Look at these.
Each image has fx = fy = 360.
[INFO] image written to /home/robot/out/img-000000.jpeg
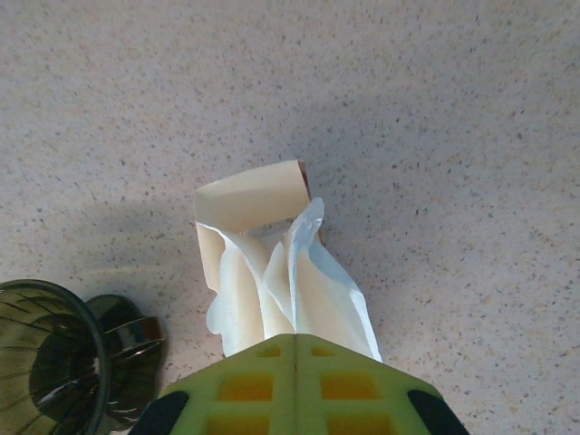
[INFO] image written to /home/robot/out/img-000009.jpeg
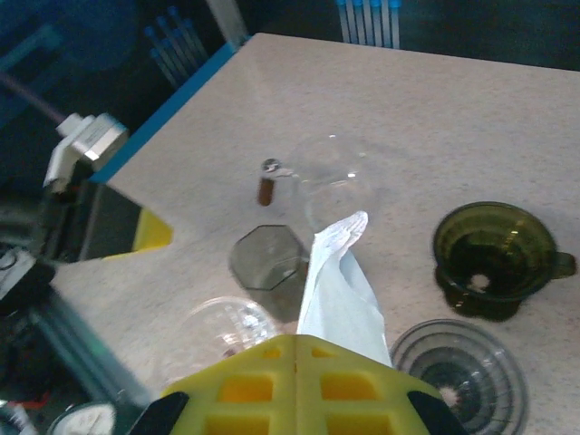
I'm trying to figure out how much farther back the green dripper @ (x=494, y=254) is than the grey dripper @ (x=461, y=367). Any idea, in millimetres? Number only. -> 54
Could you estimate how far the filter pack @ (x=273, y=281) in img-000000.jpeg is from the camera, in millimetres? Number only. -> 122
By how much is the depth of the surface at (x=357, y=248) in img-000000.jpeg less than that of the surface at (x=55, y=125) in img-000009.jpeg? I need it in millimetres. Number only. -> 414
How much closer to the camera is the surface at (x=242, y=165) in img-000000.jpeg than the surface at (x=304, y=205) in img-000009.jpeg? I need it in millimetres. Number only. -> 249
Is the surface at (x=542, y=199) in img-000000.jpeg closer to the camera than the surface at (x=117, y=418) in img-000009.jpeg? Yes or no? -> yes
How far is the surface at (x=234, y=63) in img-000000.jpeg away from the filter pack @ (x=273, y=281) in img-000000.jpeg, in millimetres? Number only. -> 250
